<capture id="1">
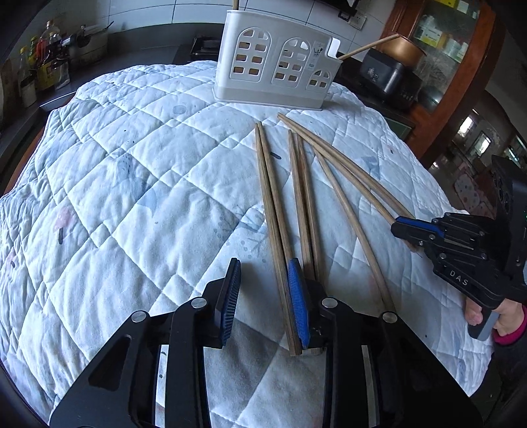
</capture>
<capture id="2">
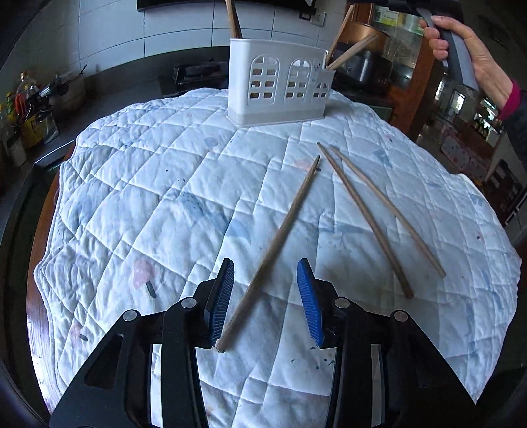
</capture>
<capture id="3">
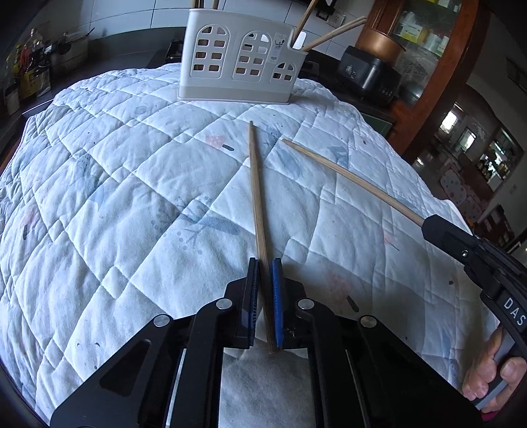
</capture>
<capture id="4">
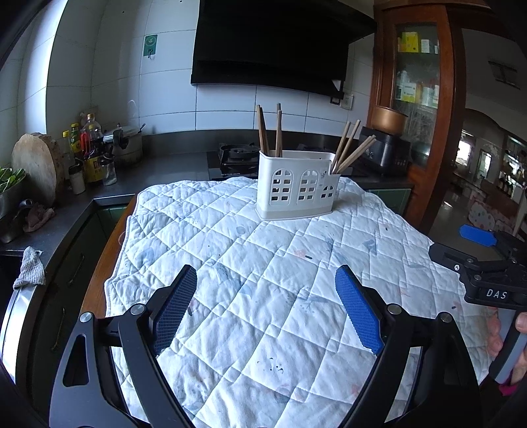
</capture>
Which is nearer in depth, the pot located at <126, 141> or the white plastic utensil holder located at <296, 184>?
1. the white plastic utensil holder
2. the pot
1
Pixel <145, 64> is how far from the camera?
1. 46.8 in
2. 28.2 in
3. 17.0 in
2
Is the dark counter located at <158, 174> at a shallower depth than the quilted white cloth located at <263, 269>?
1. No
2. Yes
1
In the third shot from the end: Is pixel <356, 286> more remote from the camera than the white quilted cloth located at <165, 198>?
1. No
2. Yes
1
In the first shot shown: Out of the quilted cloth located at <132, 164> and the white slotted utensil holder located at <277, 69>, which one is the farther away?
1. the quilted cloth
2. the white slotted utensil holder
2
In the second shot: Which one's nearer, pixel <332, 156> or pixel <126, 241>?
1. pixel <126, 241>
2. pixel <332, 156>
1
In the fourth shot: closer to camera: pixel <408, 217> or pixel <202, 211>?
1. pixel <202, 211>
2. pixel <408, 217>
1
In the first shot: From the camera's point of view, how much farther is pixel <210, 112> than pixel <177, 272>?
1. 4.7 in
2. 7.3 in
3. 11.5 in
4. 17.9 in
1
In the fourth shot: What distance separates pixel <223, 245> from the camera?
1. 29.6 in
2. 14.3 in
2
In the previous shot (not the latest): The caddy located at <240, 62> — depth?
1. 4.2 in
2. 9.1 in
2
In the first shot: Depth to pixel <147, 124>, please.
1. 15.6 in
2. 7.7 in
2
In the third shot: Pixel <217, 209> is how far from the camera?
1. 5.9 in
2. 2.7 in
1
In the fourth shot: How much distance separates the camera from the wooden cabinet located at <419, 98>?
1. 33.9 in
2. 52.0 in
1
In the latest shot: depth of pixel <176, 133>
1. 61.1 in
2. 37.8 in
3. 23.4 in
2
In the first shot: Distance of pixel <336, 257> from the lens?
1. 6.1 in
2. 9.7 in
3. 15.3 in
1
